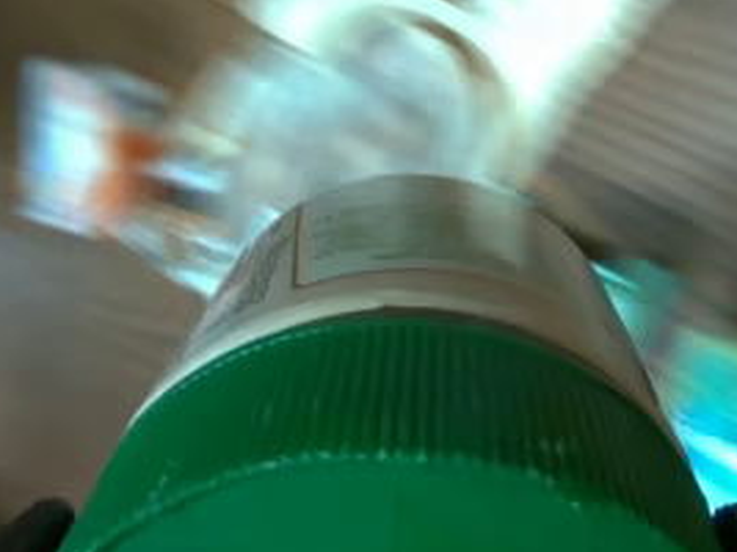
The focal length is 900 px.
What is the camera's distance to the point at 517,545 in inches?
2.88

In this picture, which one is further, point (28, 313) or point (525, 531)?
point (28, 313)

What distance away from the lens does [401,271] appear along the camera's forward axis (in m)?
0.098

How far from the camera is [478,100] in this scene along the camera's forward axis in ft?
1.024

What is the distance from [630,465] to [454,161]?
0.817 ft

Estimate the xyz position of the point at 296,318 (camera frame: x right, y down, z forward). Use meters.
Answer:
(-0.007, 0.004, 0.091)

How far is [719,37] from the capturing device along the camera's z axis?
11.01 inches

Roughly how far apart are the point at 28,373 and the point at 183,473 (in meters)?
0.486

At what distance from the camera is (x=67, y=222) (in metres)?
0.416

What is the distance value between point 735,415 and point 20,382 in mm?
412

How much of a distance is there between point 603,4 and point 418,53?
0.214 feet

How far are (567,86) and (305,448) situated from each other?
10.42 inches

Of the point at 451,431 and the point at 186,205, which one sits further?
the point at 186,205

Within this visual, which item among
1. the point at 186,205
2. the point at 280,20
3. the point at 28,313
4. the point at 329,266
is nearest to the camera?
the point at 329,266

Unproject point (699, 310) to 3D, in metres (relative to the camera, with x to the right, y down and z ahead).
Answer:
(0.110, 0.011, 0.291)

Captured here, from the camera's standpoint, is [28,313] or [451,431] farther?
[28,313]

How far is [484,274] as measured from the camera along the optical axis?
0.101 metres

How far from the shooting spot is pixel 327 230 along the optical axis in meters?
0.110

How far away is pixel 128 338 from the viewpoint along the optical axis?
0.470 metres

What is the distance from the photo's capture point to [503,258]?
0.352ft

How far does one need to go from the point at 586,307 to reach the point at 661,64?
21.2 cm

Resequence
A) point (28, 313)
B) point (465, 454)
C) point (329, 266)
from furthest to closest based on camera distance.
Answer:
point (28, 313) > point (329, 266) > point (465, 454)

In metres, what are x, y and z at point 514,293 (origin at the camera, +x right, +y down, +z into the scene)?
(0.016, 0.002, 0.098)
